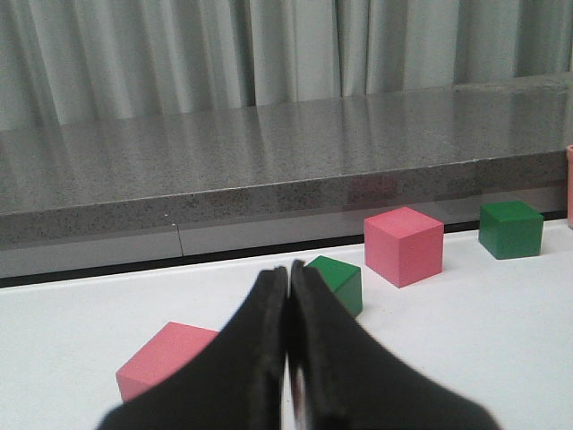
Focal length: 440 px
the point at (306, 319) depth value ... 91 millimeters
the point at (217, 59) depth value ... 1089 millimeters
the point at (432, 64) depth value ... 1128 millimeters
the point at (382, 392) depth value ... 64 millimeters
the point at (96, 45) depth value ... 1067 millimeters
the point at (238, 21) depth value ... 1054 millimeters
